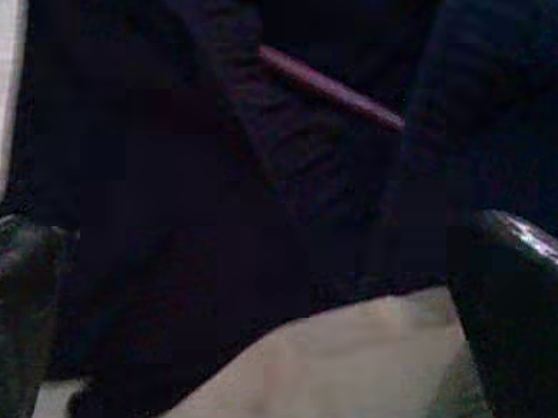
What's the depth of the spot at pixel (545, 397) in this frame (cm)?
7.8 cm
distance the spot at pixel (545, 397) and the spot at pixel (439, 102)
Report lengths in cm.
10.6 cm
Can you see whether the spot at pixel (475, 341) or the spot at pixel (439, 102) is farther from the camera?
the spot at pixel (439, 102)
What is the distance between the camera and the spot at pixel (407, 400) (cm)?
92.0 cm
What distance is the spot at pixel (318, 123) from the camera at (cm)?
20.6 cm
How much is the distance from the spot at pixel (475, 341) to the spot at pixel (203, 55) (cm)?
14.2 cm
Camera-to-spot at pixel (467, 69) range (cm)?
16.5 cm
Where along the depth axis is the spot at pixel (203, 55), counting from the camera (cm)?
20.2 cm
